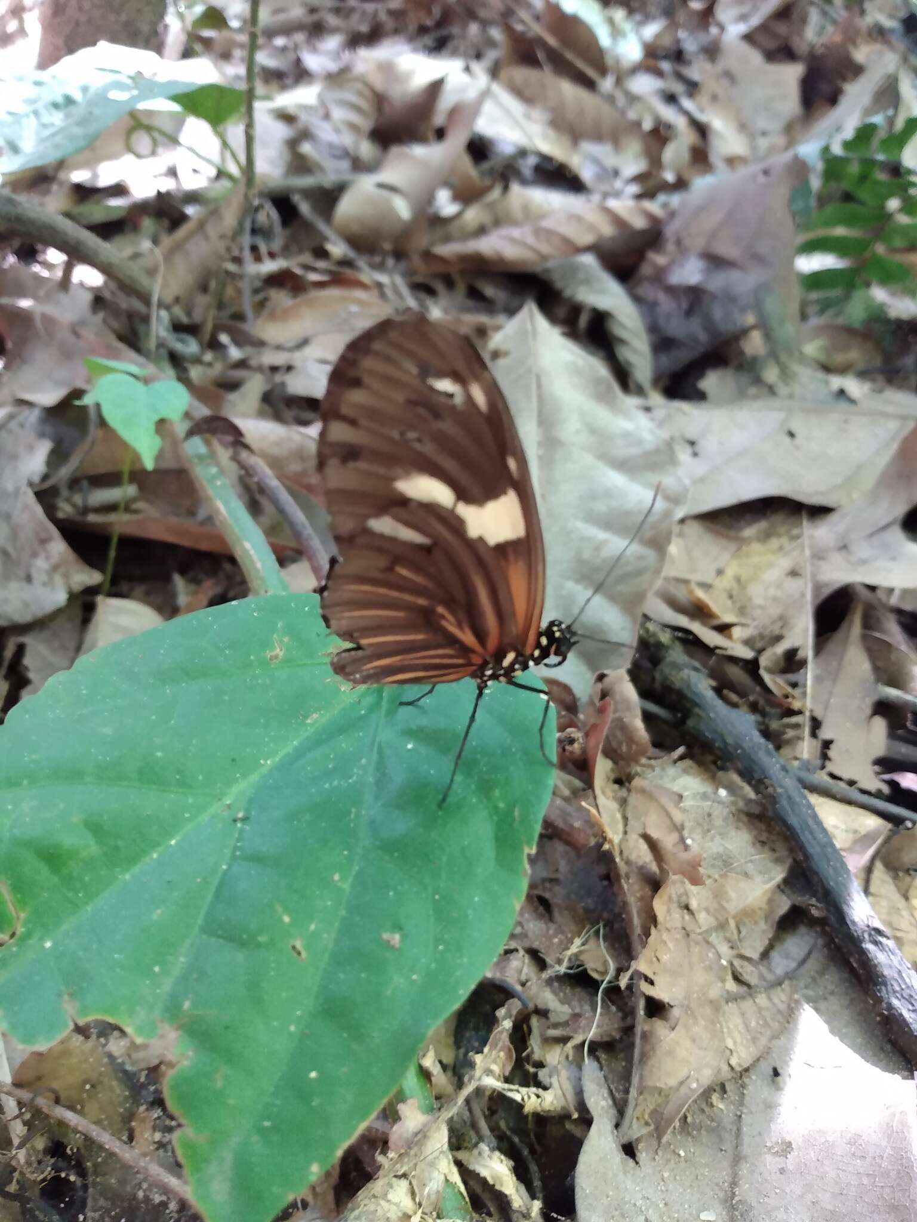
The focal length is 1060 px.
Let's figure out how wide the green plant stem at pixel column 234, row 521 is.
Approx. 4 millimetres.

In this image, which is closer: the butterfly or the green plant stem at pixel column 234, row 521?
The butterfly.

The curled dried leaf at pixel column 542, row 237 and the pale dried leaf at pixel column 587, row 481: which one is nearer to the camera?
The pale dried leaf.

